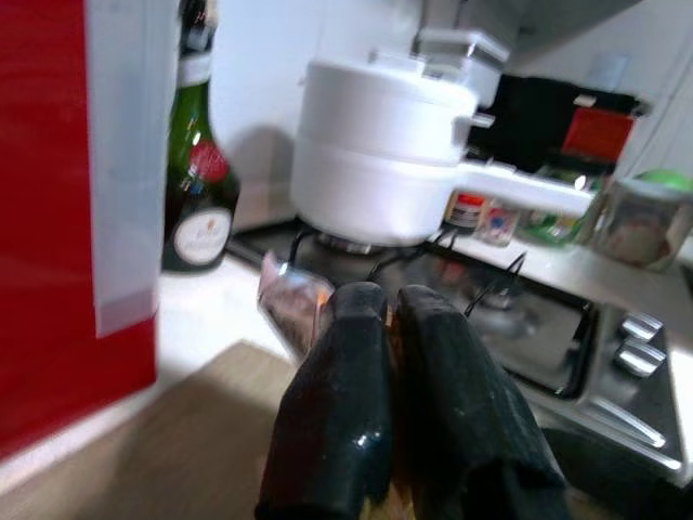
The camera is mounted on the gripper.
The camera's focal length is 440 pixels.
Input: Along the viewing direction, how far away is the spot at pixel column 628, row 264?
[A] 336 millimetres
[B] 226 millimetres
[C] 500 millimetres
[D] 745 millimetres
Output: D
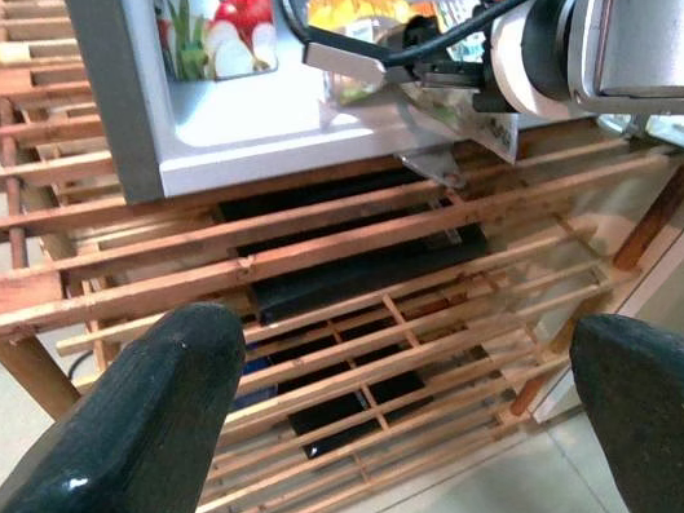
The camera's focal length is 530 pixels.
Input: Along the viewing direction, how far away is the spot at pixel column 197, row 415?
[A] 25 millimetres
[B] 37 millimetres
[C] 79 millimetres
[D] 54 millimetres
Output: C
